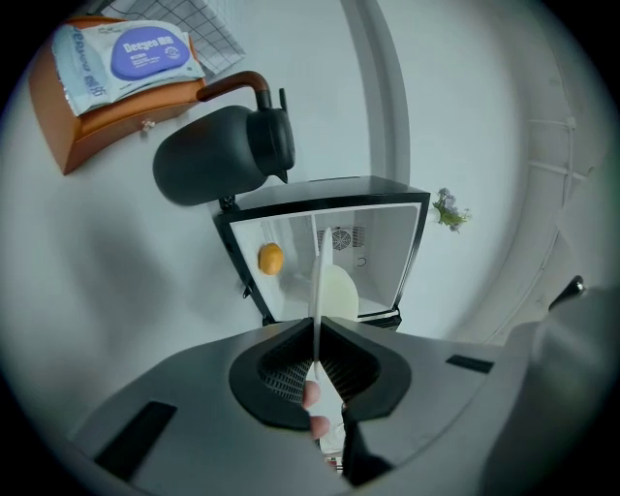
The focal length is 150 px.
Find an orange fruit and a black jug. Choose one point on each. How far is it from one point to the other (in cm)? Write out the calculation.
Orange fruit: pixel (269, 256), depth ~ 37.9 cm
Black jug: pixel (225, 154), depth ~ 14.9 cm
Offset in the image plane ~ 14.0 cm
Depth offset = 37.9 - 14.9 = 23.0 cm
Total distance = sqrt(offset in the image plane**2 + depth offset**2) = sqrt(14.0**2 + 23.0**2) = 26.9 cm
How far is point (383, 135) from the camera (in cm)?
66.2
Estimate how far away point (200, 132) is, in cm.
12.7
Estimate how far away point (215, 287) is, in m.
0.290
